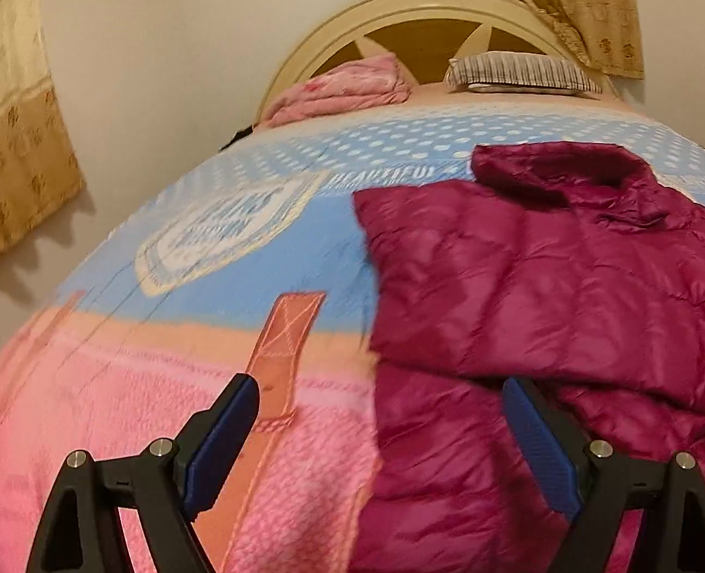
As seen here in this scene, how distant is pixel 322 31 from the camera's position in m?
1.323

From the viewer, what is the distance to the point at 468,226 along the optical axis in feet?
0.802

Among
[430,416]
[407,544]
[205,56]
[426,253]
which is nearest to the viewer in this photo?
[407,544]

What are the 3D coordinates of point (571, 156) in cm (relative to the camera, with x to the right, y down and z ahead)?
(25.4, -15.5, 31.7)

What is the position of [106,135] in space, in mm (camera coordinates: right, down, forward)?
(-1226, -733, 1220)

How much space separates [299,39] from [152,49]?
878 millimetres

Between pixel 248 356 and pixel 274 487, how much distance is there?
11.5 cm

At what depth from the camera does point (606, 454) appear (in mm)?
58

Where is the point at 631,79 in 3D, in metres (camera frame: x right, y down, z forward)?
(1.383, -1.066, 1.023)

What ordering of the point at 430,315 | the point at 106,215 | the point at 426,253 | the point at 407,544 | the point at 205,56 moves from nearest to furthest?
the point at 407,544
the point at 430,315
the point at 426,253
the point at 106,215
the point at 205,56

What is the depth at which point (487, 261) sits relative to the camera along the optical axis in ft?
0.669

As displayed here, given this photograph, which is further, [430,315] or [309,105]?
[309,105]

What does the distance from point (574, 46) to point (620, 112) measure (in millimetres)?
627

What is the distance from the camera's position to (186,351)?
10.92 inches

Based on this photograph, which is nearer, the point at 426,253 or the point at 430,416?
the point at 430,416

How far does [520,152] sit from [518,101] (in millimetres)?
796

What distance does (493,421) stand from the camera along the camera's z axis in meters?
0.136

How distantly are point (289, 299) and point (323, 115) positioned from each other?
3.445 feet

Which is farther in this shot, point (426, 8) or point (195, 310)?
point (426, 8)

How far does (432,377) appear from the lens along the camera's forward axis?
0.166m

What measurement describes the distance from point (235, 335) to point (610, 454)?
0.913 feet

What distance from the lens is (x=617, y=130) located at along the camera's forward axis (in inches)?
22.21

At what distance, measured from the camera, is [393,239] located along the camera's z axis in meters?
0.253
